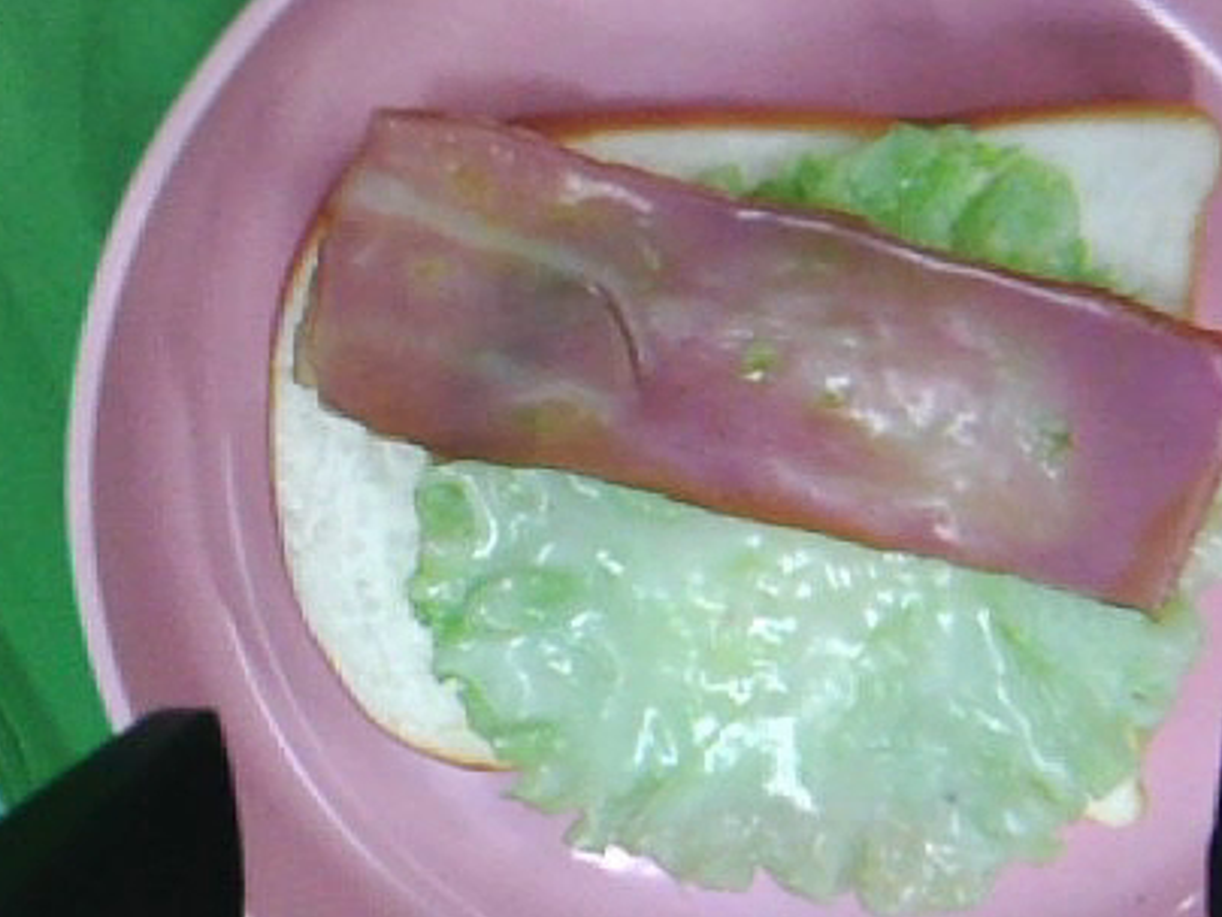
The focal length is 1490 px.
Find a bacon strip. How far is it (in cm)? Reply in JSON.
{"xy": [530, 301], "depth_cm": 19.9}
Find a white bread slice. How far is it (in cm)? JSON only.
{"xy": [1141, 161], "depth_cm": 20.5}
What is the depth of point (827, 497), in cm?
20.7
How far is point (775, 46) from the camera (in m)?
0.213
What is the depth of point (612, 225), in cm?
19.7
